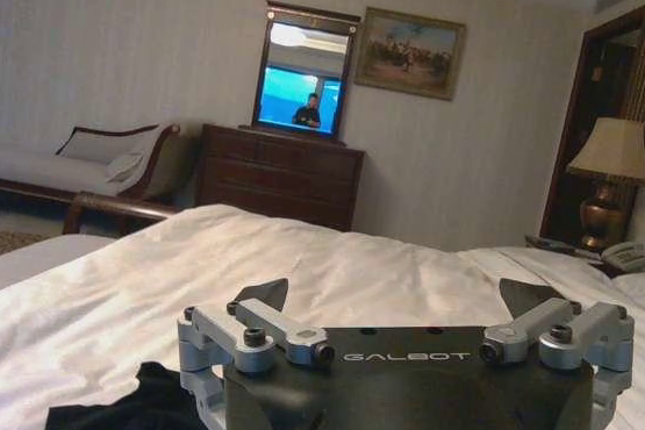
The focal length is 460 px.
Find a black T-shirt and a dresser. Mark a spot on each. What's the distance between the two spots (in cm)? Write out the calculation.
Black T-shirt: at (305, 113), depth: about 361.0 cm
Dresser: at (279, 176), depth: about 320.8 cm
Gap in the image plane: about 51.4 cm
Depth gap = 361.0 - 320.8 = 40.2 cm
Straight-line distance = sqrt(gap in the image plane^2 + depth gap^2) = sqrt(51.4^2 + 40.2^2) = 65.3 cm
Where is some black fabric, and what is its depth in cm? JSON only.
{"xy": [155, 421], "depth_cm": 52.1}
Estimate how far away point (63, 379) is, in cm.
62.0
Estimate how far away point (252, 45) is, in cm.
357.4
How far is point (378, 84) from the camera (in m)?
3.62
